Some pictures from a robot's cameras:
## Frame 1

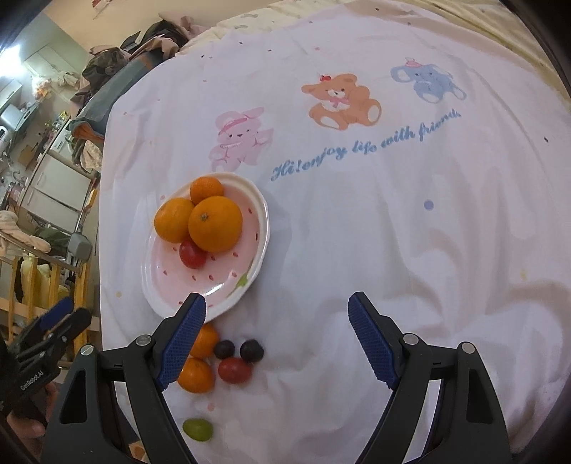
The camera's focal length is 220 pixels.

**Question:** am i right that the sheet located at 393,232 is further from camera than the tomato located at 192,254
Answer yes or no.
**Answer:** no

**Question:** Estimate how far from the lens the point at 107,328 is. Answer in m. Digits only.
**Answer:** 0.258

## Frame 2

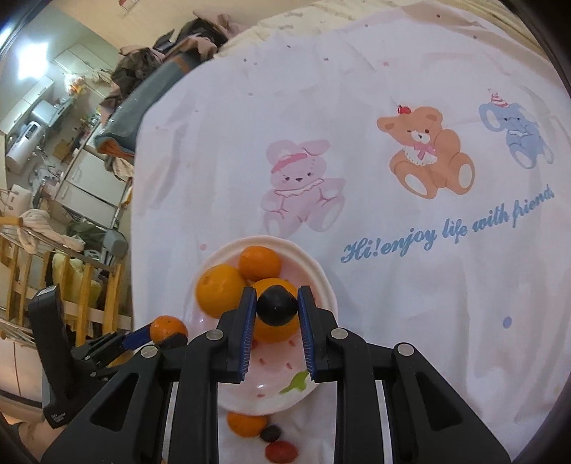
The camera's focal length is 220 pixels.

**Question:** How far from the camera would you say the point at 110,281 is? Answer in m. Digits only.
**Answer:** 1.201

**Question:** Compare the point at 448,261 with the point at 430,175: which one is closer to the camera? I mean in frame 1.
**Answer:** point at 448,261

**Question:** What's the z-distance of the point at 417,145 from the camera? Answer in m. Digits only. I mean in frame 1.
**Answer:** 0.199

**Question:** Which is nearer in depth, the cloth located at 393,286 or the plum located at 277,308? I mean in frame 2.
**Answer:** plum

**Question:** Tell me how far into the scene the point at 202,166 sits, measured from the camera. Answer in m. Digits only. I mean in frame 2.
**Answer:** 0.371

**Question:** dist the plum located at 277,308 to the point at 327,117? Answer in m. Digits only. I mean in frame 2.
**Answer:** 0.278

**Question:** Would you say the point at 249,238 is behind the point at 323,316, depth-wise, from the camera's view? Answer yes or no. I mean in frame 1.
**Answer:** yes

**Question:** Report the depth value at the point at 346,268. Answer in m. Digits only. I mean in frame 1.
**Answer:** 0.192

